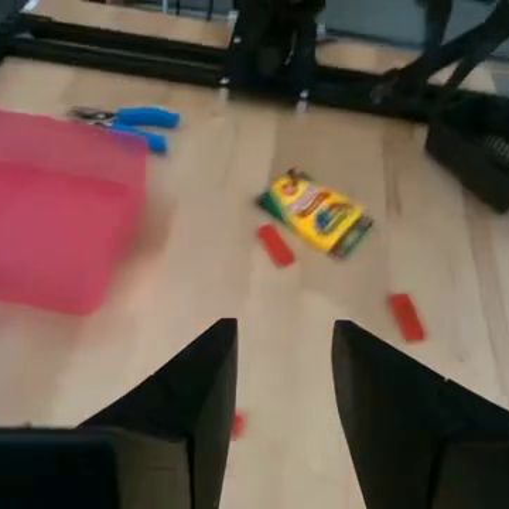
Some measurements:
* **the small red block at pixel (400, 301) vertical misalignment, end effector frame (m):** down by 0.137
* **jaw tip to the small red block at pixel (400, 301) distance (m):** 0.371
